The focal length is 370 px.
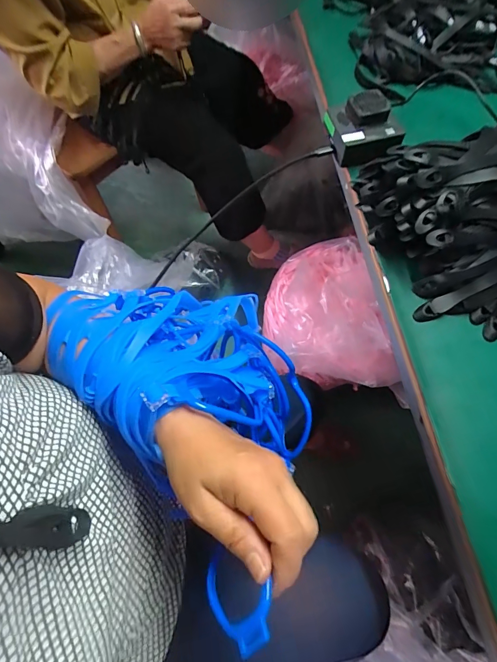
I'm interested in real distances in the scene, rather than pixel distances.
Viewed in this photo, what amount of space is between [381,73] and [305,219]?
0.75m

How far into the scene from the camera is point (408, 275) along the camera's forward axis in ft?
1.25

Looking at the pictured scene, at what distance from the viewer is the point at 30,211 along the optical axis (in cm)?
113.5

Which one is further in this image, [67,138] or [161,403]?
[67,138]

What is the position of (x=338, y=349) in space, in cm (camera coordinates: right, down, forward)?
(19.7, 4.0, 81.3)

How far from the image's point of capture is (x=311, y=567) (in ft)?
1.51

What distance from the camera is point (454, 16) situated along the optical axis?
0.52m

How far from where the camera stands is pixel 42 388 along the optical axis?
29.6cm

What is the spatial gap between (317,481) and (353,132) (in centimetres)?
84.6

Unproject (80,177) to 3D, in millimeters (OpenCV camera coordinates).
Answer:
(-425, -389, 937)

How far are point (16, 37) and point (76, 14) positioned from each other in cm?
15.2

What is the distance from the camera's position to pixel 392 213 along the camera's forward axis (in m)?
0.38

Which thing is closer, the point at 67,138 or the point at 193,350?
the point at 193,350

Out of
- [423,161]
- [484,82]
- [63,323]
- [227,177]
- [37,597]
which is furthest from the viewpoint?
[227,177]

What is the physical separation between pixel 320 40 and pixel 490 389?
636 mm

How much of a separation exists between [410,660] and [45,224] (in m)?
1.41

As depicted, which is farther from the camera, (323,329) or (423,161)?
(323,329)

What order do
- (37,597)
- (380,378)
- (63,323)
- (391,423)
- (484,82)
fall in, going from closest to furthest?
(37,597)
(63,323)
(484,82)
(380,378)
(391,423)

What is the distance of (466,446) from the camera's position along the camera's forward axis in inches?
12.50

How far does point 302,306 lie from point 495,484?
555 millimetres

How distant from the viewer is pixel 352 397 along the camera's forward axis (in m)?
0.97

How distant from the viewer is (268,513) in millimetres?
207

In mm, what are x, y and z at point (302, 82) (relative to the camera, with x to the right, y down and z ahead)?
(182, -840, 1250)
